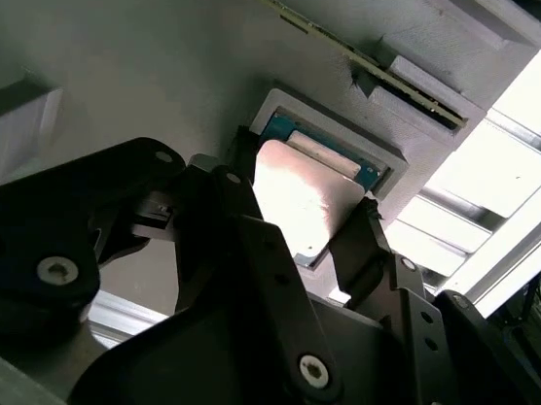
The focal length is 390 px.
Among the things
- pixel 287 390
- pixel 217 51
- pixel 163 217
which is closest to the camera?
pixel 287 390

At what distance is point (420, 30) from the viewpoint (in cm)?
12.9

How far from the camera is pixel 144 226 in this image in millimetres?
106

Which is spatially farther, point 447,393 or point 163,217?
point 163,217

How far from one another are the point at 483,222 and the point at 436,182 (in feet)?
0.116

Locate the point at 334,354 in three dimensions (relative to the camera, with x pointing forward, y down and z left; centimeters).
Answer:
(7.6, 3.0, -1.3)

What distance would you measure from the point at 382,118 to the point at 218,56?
0.064 metres

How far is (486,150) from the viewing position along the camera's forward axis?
155mm

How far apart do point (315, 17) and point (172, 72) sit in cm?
5.3

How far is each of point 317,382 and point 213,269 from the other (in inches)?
1.61

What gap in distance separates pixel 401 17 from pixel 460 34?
21 mm

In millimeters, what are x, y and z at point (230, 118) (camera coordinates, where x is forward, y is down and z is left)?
(147, -32, 15)

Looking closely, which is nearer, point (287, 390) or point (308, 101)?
point (287, 390)

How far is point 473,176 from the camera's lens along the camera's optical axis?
16.1 cm

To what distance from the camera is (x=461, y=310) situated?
10.6cm

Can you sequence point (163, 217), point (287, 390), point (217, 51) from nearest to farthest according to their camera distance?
point (287, 390)
point (163, 217)
point (217, 51)

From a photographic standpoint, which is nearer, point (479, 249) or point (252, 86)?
point (252, 86)

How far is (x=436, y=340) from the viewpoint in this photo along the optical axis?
3.38 inches

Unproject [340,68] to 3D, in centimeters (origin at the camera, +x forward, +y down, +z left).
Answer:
(13.6, -4.7, -2.4)

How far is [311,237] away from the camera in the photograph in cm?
15.3

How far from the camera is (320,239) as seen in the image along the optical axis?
6.02 inches

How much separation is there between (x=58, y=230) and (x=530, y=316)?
110.5cm

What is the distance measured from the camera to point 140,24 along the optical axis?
13.1 centimetres
